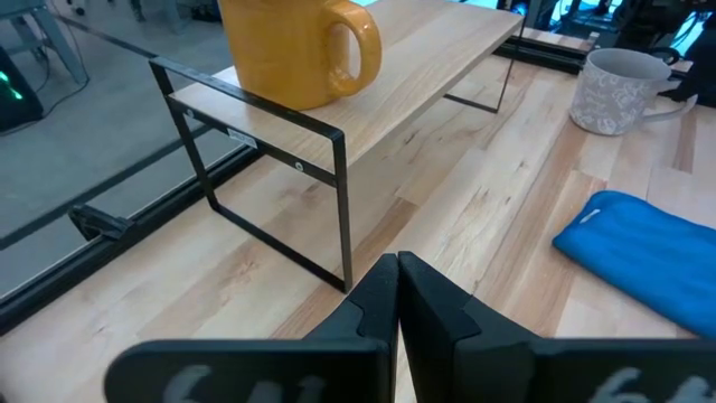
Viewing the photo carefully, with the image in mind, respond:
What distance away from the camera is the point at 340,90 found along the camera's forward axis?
294 millimetres

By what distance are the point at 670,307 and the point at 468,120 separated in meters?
0.351

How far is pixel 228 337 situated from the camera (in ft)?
1.056

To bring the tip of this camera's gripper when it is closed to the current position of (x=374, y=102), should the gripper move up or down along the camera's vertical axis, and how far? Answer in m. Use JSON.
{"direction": "up", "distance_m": 0.109}

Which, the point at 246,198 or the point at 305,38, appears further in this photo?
the point at 246,198

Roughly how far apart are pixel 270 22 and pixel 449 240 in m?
0.275

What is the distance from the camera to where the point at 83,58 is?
270.3 cm

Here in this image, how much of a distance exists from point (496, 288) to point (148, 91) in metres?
2.661

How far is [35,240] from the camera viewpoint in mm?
1489

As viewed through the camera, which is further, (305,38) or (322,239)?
(322,239)

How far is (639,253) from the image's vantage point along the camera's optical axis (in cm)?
36.7

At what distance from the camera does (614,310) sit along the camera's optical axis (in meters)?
0.339

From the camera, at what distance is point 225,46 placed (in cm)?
284.1

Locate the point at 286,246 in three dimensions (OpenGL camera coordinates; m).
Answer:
(-0.081, -0.045, -0.390)

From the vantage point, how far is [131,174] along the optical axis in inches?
70.13

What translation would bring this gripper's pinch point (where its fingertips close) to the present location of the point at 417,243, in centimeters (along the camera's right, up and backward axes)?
(5.1, -2.3, -28.7)

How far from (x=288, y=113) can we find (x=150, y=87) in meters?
2.636

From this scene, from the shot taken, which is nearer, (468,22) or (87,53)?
(468,22)

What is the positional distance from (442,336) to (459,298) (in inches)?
0.50

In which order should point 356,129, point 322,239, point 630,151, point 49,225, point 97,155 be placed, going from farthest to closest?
1. point 97,155
2. point 49,225
3. point 630,151
4. point 322,239
5. point 356,129

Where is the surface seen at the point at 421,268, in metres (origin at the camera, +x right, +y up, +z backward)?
(0.015, -0.016, -0.093)

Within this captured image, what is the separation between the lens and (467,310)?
0.223ft

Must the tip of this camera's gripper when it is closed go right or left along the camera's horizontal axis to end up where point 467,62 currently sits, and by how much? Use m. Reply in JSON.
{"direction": "right", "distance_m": 0.099}

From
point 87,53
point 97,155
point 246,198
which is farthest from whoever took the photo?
point 87,53

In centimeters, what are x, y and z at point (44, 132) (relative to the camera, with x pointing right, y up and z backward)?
(-180.8, 41.3, -203.9)

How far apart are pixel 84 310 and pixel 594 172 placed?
0.607m

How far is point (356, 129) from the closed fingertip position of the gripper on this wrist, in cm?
19.6
